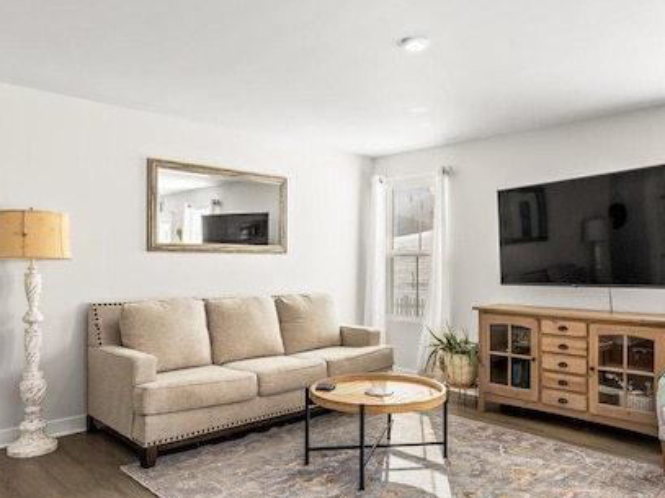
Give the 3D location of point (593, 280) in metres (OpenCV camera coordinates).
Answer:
(2.03, 0.24, 4.06)

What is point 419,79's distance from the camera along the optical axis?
3.52m

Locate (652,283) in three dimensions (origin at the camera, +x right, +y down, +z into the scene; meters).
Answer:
(2.29, 0.24, 3.70)

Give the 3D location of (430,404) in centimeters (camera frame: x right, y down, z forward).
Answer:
(57, 90, 309)

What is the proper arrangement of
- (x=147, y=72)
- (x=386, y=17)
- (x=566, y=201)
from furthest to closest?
(x=566, y=201), (x=147, y=72), (x=386, y=17)

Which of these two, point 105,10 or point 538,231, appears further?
point 538,231

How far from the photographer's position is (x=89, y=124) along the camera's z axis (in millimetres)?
4201

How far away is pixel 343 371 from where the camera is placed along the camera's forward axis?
439 centimetres

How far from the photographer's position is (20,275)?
12.8ft

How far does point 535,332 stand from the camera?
4113mm

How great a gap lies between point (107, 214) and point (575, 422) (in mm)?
3932

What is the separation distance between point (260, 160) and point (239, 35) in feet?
7.46

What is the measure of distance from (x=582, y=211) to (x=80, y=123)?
3.82 meters

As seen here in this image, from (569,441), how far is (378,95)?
2.77 m

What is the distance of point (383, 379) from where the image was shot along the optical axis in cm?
374

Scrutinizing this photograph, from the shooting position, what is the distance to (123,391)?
11.6 feet

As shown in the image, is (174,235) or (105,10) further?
(174,235)

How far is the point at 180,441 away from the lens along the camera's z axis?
3.49 m

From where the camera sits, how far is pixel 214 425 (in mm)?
3601

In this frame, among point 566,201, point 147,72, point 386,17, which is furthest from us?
point 566,201

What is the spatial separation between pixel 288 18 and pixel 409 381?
2.36m

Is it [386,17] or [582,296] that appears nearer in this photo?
[386,17]

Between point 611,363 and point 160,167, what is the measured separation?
3749mm
